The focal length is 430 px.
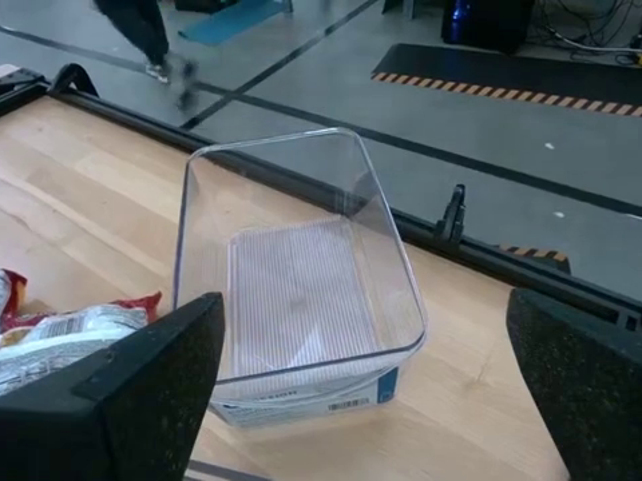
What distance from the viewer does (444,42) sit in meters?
2.702

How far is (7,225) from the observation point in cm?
49.8

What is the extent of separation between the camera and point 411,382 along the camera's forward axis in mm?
331

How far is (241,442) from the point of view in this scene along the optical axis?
311mm

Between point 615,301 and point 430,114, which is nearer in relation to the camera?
point 615,301

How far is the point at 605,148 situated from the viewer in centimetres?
184.6

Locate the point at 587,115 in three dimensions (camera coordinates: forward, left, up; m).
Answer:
(2.030, -1.269, 0.595)

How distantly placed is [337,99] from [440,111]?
554 mm

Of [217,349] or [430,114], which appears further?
[430,114]

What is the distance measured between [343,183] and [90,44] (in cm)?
352.4

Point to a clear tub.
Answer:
[302,273]

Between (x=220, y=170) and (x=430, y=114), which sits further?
(x=430, y=114)

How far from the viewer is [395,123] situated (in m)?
2.132

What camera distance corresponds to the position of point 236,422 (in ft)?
0.972

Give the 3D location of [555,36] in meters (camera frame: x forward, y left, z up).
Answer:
(2.512, -1.382, 1.201)

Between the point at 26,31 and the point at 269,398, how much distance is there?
14.203ft

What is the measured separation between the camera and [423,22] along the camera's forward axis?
2.957 meters

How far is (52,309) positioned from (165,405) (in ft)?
1.320
